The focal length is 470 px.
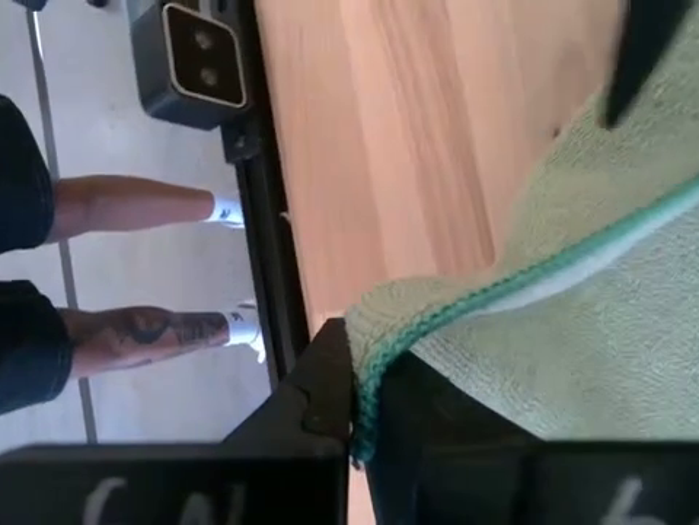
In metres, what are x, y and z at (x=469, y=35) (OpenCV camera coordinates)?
(0.048, -0.091, 0.193)

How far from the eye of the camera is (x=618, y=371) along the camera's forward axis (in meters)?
0.174

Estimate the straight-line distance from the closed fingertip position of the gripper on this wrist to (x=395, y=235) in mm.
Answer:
110

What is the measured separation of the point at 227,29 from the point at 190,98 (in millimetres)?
48

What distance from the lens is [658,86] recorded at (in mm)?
160

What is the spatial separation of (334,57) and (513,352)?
0.505ft

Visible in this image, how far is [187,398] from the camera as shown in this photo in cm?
139.8

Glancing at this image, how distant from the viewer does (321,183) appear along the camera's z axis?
9.14 inches

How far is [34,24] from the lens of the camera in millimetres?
1855

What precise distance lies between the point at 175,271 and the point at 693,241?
1436mm

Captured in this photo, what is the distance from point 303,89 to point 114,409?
168.3 cm

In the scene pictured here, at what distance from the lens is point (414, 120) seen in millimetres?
207

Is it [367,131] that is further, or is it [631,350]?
[367,131]

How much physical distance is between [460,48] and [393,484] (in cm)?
17.5

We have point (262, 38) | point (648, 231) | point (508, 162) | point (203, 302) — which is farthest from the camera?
point (203, 302)

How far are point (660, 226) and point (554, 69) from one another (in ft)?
0.220

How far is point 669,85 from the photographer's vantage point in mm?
159

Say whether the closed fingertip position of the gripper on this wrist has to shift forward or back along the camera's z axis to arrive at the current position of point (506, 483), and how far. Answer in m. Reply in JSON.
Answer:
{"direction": "back", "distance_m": 0.066}

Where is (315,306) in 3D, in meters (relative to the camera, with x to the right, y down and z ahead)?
(-0.018, 0.022, 0.238)

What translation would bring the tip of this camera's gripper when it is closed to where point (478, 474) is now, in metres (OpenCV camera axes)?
(0.011, 0.002, -0.062)

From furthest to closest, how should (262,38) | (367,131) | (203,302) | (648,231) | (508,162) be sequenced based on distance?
(203,302)
(262,38)
(367,131)
(508,162)
(648,231)

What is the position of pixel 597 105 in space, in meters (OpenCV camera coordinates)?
(0.086, -0.054, 0.170)

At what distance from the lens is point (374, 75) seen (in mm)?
215

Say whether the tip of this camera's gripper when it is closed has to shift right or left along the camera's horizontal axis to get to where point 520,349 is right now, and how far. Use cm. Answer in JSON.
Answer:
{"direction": "right", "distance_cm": 6.0}

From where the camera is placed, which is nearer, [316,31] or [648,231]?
[648,231]

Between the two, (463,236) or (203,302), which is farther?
(203,302)

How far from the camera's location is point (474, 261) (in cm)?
19.7
